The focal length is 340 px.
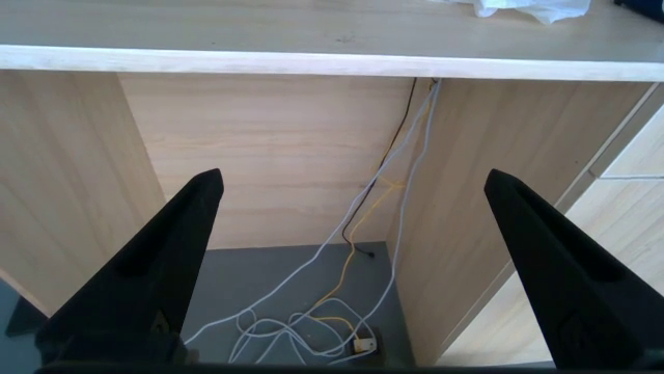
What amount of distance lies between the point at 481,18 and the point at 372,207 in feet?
2.696

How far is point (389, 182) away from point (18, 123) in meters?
0.863

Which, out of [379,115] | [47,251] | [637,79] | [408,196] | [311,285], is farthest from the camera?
[311,285]

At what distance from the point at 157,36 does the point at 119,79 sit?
59.2 cm

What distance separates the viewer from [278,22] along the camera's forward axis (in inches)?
13.12

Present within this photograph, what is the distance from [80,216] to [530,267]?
759 millimetres

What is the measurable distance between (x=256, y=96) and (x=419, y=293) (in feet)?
2.297

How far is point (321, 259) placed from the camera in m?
1.241

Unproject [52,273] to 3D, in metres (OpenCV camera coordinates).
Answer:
(-0.478, 0.124, 0.584)

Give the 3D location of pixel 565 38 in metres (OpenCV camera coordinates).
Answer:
(0.242, -0.169, 0.364)

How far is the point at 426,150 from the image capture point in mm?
920

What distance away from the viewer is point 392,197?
1.147 m

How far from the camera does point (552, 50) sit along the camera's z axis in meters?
0.338

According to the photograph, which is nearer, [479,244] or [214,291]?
[479,244]

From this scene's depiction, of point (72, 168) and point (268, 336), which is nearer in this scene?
point (72, 168)

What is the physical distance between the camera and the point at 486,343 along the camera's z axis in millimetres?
859

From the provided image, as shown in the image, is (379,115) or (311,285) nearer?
(379,115)

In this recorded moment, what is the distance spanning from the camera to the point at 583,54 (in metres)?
0.338

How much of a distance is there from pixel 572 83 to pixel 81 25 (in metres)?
0.578

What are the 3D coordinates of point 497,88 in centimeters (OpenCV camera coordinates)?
(29.5, -20.1, 63.2)

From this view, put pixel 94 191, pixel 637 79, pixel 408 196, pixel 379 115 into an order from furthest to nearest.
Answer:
pixel 408 196 → pixel 379 115 → pixel 94 191 → pixel 637 79

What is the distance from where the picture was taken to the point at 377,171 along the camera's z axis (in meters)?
1.049

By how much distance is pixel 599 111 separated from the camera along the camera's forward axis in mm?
442
